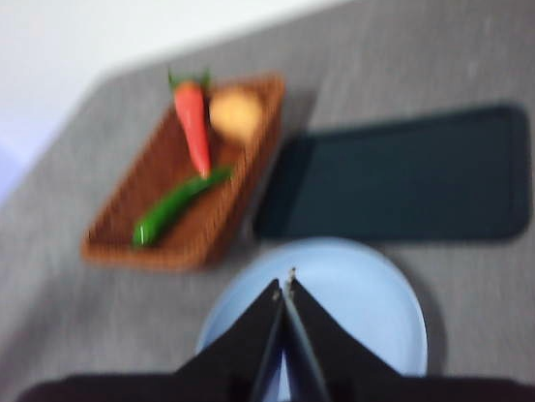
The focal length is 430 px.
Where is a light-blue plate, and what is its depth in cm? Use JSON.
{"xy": [366, 293], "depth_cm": 37.5}
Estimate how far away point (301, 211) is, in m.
0.463
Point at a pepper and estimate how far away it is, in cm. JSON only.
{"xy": [172, 204], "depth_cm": 51.7}
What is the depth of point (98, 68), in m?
0.984
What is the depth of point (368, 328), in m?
0.358
